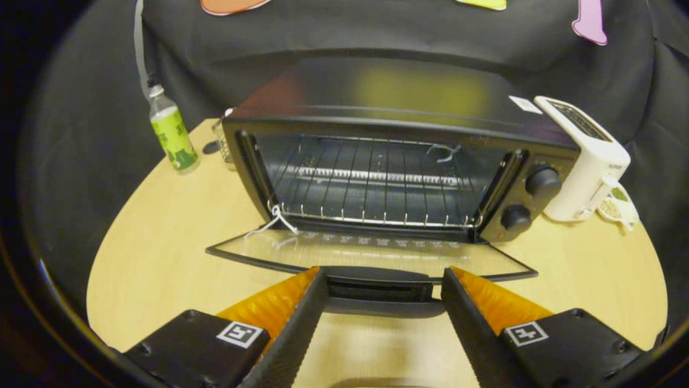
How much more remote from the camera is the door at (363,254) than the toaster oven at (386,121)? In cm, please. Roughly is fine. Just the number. 12
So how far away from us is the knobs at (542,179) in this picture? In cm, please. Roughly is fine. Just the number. 16
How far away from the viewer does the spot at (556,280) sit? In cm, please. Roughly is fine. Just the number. 20
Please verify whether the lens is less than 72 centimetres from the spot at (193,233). yes
